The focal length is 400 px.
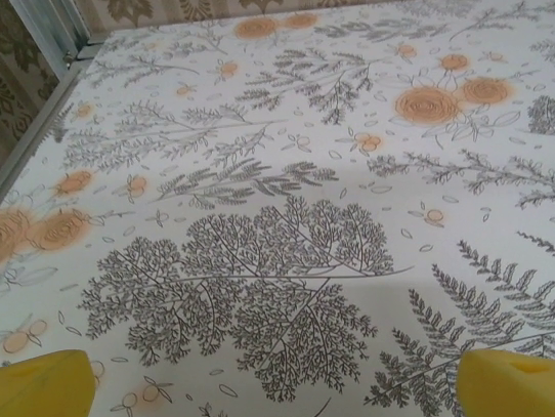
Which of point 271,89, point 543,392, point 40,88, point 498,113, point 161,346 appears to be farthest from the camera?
point 40,88

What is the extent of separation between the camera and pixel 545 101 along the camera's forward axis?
0.821 ft

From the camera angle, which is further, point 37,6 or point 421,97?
point 37,6

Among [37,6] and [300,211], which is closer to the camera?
[300,211]

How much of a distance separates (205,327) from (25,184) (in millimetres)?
173

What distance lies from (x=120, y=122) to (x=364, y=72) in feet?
0.604

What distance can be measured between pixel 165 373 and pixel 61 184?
15.5 centimetres

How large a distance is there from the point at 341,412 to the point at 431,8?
33.7cm

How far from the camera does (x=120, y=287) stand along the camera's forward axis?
0.665 ft

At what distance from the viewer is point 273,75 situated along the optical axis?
0.311m

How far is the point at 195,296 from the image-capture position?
0.634 feet

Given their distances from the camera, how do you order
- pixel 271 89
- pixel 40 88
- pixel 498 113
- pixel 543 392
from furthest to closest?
pixel 40 88
pixel 271 89
pixel 498 113
pixel 543 392

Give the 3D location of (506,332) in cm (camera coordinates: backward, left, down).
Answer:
(-16.2, -9.5, 5.2)

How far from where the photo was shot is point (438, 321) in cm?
16.9

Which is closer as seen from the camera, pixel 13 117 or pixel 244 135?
pixel 244 135

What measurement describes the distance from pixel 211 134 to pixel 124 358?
15.3 cm

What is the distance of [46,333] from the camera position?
19.1 cm

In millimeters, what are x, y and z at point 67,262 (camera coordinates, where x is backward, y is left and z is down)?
(-217, 115, 30)

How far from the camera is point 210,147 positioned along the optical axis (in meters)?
0.264

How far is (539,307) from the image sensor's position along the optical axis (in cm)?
16.7

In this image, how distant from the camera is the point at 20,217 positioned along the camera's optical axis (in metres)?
0.245

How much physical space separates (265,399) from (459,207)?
0.443 feet

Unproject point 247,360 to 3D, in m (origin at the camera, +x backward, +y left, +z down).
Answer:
(-0.170, 0.013, 0.065)
